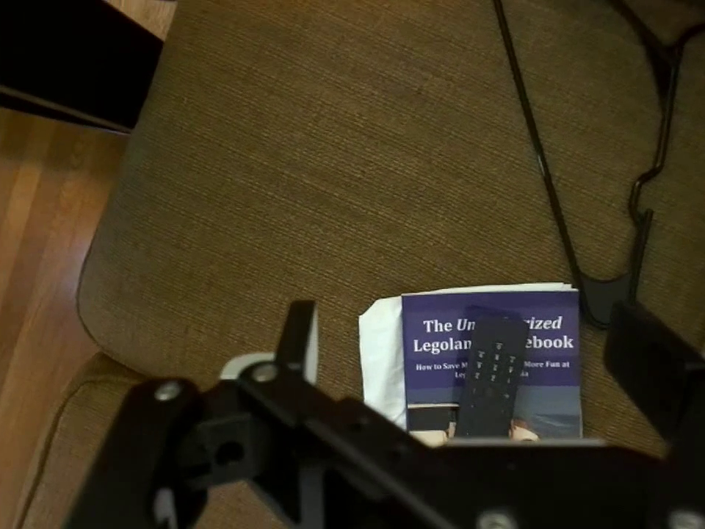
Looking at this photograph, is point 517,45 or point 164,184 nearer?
point 517,45

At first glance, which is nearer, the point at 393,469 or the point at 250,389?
the point at 393,469

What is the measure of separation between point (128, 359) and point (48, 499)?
0.567 feet

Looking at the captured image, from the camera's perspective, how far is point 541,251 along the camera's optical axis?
48.5 cm

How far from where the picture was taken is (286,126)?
505 millimetres

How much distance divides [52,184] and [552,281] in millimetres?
939

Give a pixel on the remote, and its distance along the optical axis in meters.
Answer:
[493,381], 0.461 meters

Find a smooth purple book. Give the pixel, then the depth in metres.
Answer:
(438, 359), 0.485 metres

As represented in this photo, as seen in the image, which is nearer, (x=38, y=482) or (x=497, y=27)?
(x=497, y=27)

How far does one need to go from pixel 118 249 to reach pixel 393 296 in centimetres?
28.1

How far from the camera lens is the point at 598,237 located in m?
0.478

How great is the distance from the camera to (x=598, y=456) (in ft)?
0.305

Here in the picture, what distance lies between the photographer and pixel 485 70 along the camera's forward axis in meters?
0.485

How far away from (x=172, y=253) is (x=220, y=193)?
0.255 feet

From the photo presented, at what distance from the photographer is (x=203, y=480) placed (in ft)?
0.371

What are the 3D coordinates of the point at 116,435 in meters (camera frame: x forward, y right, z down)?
(0.095, -0.042, 0.030)

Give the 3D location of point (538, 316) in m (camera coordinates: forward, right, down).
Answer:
(0.475, 0.165, 0.046)

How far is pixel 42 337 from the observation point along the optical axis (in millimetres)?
1059

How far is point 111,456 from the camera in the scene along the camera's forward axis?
0.295ft

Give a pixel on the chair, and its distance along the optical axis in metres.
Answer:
(324, 184), 0.504 metres
